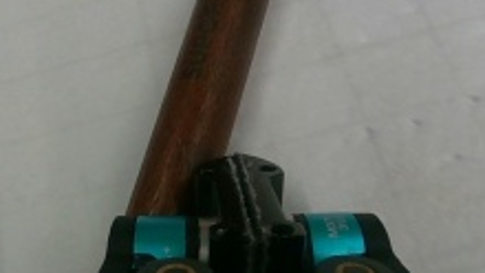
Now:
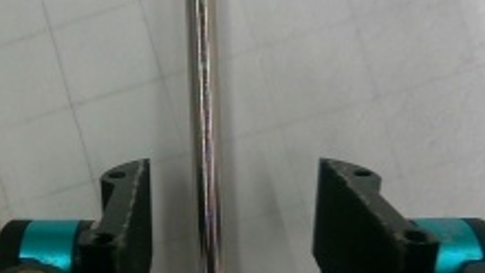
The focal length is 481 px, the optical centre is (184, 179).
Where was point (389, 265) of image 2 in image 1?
on the gripper
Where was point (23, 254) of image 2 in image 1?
on the gripper
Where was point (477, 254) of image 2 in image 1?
on the gripper
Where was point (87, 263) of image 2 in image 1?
on the gripper
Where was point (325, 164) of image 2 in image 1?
on the gripper
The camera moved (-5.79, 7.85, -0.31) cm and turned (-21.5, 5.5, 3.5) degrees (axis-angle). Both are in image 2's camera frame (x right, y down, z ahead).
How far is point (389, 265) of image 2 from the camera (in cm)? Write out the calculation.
In image 1: it moves with the camera, so can't triangulate
Estimated depth: about 7.1 cm
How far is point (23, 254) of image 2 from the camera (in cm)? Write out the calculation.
In image 1: it moves with the camera, so can't triangulate
Estimated depth: about 8.0 cm
